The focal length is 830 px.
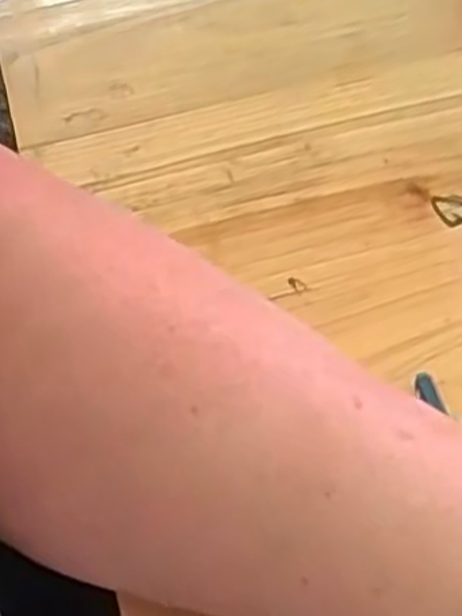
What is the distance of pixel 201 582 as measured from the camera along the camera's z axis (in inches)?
8.91

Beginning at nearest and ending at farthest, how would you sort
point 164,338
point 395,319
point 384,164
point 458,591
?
point 458,591 → point 164,338 → point 395,319 → point 384,164

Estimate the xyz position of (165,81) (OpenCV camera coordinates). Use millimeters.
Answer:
(-29, -101, 363)

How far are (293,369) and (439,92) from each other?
0.199 metres

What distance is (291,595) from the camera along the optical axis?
214 millimetres

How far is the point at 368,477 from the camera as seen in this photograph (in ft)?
0.683

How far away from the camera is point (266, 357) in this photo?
0.223 meters

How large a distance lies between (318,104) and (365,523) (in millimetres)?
208

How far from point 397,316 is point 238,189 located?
8.0 centimetres

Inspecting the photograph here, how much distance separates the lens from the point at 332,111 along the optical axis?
36.0cm

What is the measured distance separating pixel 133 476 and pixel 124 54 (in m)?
0.228

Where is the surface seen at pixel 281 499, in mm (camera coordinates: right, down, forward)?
(11, 44, 209)

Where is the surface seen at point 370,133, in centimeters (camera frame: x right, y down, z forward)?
(6.0, -7.5, 35.7)

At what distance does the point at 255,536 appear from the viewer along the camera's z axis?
0.212m

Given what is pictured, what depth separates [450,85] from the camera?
0.373 m

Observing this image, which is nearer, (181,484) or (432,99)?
(181,484)

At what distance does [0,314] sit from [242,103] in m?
0.177

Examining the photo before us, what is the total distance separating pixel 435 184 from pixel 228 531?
0.621ft

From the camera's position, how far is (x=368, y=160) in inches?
13.76

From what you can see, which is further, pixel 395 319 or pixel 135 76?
pixel 135 76

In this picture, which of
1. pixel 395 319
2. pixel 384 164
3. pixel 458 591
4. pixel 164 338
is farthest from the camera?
pixel 384 164

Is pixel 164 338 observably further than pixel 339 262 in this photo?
No

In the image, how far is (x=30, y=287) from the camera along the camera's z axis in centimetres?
22.8
